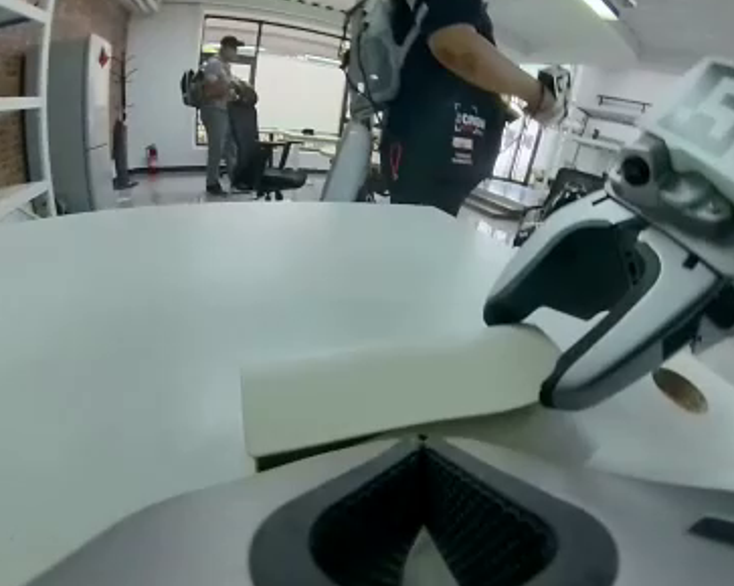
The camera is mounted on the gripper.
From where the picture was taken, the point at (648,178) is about 11.4 centimeters away.
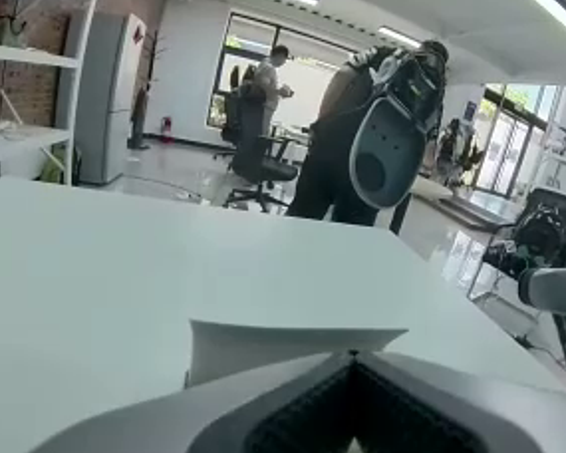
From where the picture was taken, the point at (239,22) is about 445.3 centimeters away.
